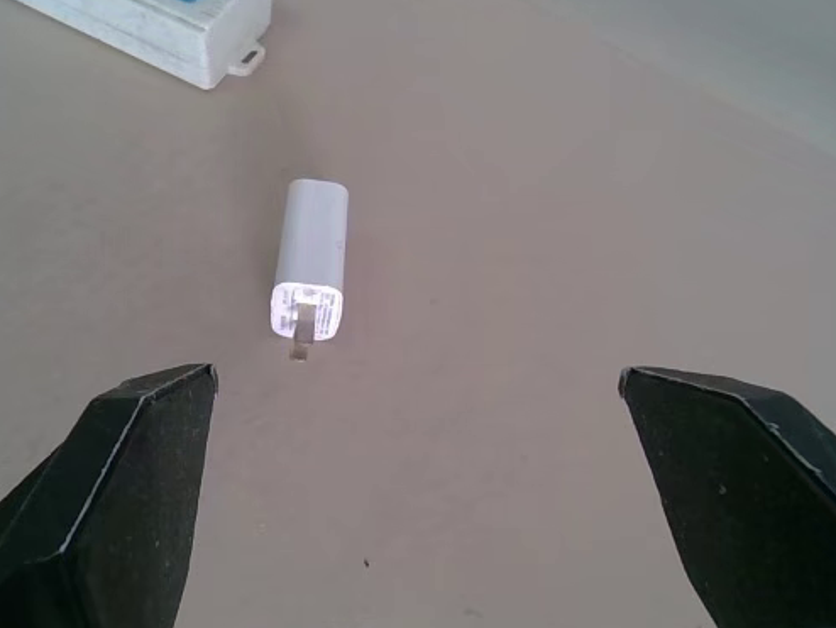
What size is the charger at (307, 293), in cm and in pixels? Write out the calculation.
True size ≈ 7.0 cm
Opposite edges: (301, 358), (320, 179)
Size in the image = √((320 − 301)² + (358 − 179)²) = 180 px
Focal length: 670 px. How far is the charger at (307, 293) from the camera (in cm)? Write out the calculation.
Distance = focal length × true size / size in the image = 670 × 7.0 / 180 = 26.1 cm
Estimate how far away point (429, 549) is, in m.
0.24
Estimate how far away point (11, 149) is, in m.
0.28
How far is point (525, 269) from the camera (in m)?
0.30
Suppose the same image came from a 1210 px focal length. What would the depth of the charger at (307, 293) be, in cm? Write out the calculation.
Distance = focal length × true size / size in the image = 1210 × 7.0 / 180 = 47.1 cm
